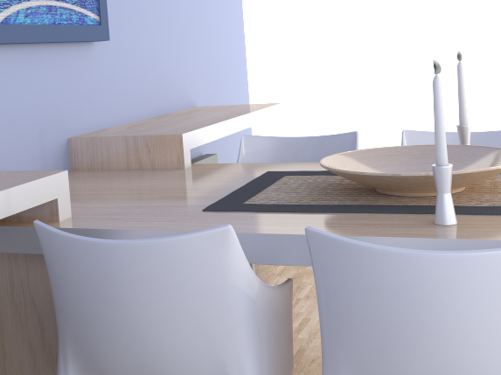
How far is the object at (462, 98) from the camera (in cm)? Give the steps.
Opposite edges: (460, 53), (462, 145)
Actual size ≈ 27.3 cm
Size in the image = √((462 - 460)² + (145 - 53)²) = 92 px
Focal length ≈ 780 px
Distance from the camera = focal length · actual size / size in the image = 780 · 27.3 / 92 = 231.5 cm
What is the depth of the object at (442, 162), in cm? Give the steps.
Opposite edges: (436, 60), (443, 226)
Actual size ≈ 34.6 cm
Size in the image = √((443 - 436)² + (226 - 60)²) = 166 px
Distance from the camera = focal length · actual size / size in the image = 780 · 34.6 / 166 = 162.6 cm
